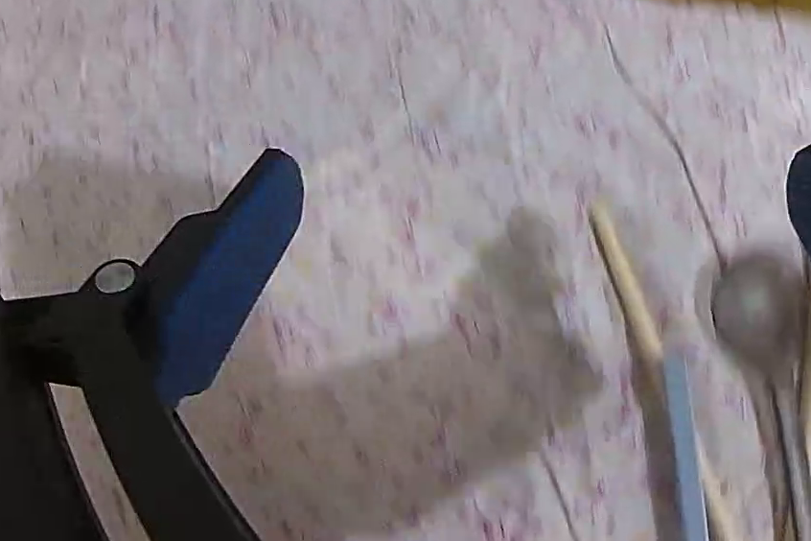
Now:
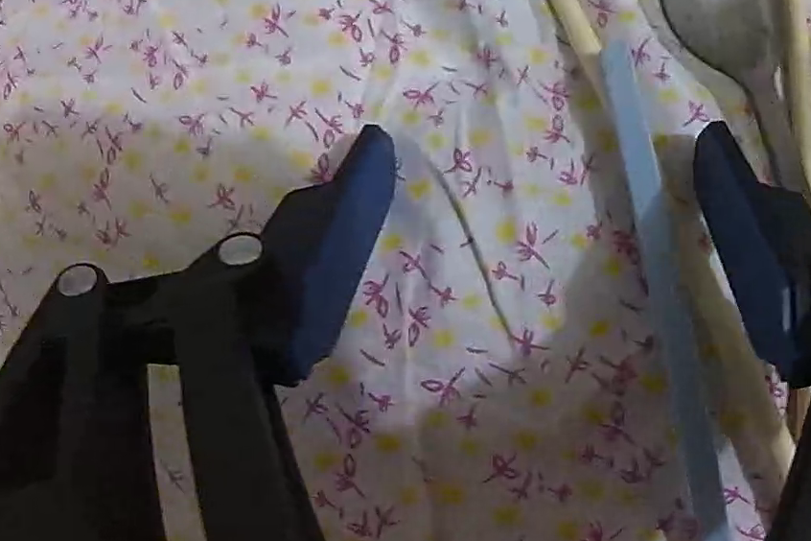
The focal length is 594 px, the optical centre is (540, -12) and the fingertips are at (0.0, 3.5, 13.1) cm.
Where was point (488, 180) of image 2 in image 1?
[571, 448]
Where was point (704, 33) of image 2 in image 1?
[742, 333]
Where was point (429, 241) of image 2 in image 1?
[526, 491]
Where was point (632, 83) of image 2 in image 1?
[684, 378]
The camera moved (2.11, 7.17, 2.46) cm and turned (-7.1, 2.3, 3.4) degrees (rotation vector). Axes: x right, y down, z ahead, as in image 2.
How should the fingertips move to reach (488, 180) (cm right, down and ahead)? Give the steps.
Same point in image 1: (571, 448)
Lens distortion: too large to triangulate
Estimated depth: about 12.1 cm
Right of the camera: about -1.1 cm
Down from the camera: about 4.1 cm
From the fingertips = (right, down, depth) - fingertips = (-1.1, 4.1, 12.1) - (0.0, 3.5, 13.1) = (-1.1, 0.6, -1.0) cm
Is that point where the fingertips would close? yes
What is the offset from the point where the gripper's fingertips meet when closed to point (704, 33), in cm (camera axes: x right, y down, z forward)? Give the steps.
Same point in image 1: (742, 333)
Lens distortion: too large to triangulate
Estimated depth: about 13.8 cm
Right of the camera = (x - centre x) * depth / focal length = (704 - 540) * 13.8 / 594 = 3.8 cm
Down from the camera = (y - centre y) * depth / focal length = (33 - (-12)) * 13.8 / 594 = 1.0 cm
From the fingertips = (right, down, depth) - fingertips = (3.8, 1.0, 13.8) - (0.0, 3.5, 13.1) = (3.8, -2.5, 0.7) cm
Is that point where the fingertips would close? no
